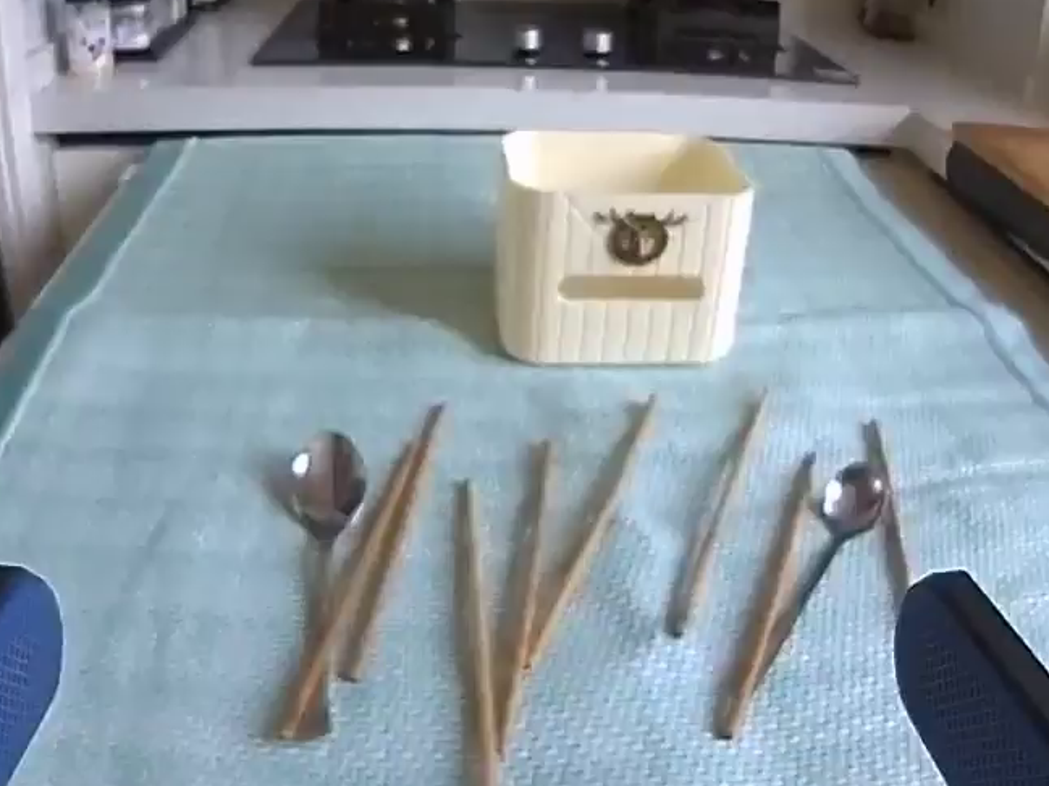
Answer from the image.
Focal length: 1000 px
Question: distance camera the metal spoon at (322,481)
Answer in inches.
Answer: 20.9 inches

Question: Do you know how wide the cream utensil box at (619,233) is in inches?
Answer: 6.5 inches

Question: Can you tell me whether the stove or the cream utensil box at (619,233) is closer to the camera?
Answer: the cream utensil box

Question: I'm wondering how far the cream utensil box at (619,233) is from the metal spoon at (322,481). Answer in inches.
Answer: 9.7 inches

